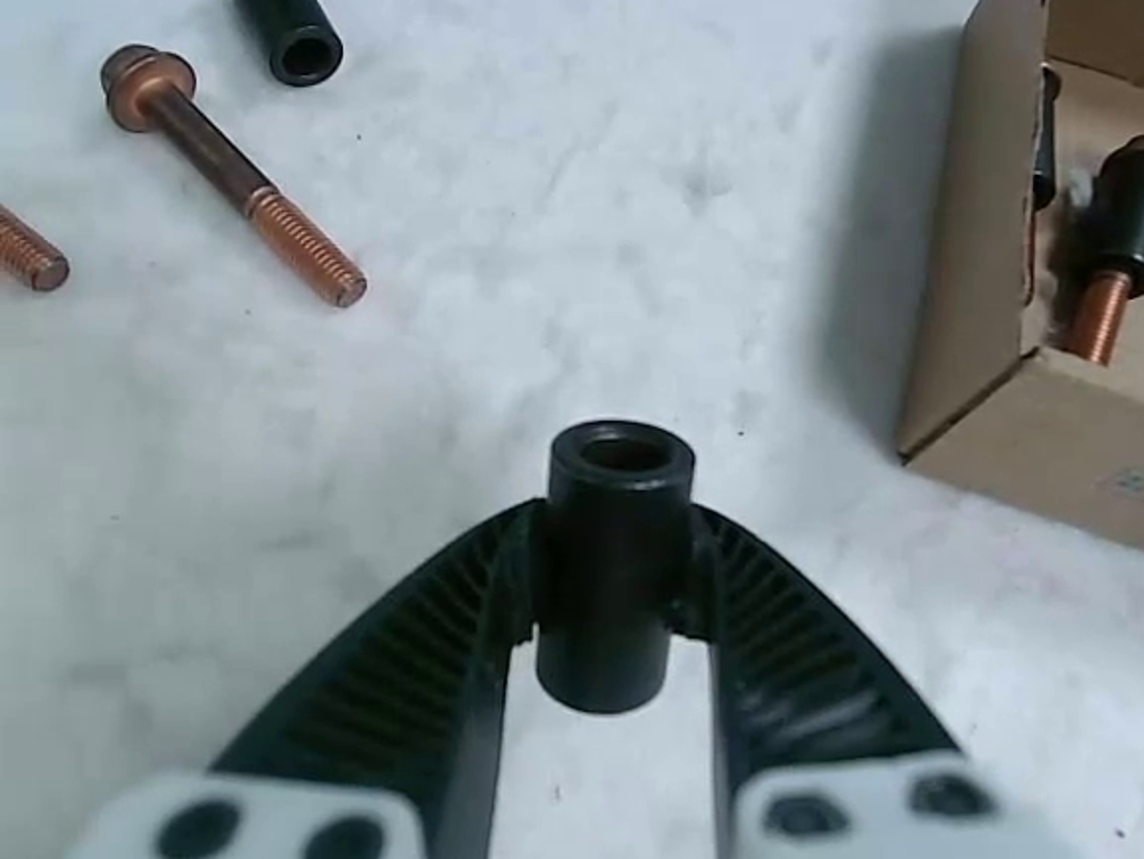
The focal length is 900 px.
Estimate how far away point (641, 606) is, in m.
0.12
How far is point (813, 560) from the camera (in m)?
0.18
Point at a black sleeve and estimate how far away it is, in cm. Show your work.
Position in the image: (619, 608)
Edge pixels: (609, 420), (626, 711)
Size in pixels = √((626 − 609)² + (711 − 420)²) = 291 px
Physical size ≈ 4.1 cm
Depth = focal length × physical size ÷ size in pixels = 900 × 4.1 ÷ 291 = 12.7 cm
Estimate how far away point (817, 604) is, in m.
0.11
